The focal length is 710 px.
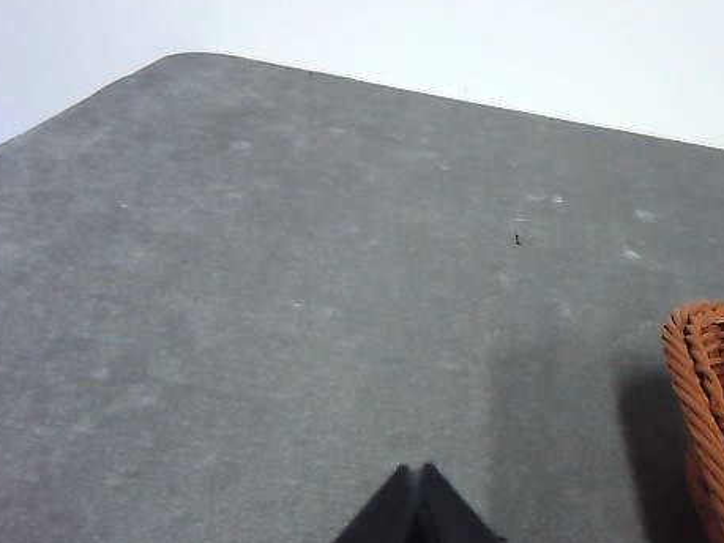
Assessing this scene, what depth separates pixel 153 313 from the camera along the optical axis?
0.365 metres

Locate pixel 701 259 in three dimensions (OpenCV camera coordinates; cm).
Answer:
(23.8, -0.9, 48.7)

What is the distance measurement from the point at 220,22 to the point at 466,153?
0.298 meters

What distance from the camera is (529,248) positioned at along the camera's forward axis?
18.59 inches

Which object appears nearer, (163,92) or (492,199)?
(492,199)

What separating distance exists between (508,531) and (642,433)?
3.84 inches

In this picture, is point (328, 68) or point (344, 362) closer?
point (344, 362)

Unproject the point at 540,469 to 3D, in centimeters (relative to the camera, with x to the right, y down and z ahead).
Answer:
(7.6, 8.5, 29.7)

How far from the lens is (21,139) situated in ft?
1.711

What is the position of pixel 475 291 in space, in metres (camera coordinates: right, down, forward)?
(0.067, 0.012, 0.419)

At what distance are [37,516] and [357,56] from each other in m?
0.573

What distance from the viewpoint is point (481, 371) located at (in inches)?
13.86

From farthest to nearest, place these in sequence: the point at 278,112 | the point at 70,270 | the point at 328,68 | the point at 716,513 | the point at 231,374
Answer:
1. the point at 328,68
2. the point at 278,112
3. the point at 70,270
4. the point at 231,374
5. the point at 716,513

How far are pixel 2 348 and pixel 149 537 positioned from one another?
12.9 cm

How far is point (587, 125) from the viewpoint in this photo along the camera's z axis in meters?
0.725

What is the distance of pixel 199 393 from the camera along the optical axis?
1.044 ft

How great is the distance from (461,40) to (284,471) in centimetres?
53.5

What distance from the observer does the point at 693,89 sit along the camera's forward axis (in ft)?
2.247

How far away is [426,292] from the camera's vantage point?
412 mm

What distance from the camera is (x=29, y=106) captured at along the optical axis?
82.3 centimetres

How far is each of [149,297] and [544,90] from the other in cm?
48.5

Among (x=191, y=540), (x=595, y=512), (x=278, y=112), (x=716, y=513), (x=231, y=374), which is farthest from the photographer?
(x=278, y=112)

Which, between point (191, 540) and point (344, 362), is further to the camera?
point (344, 362)
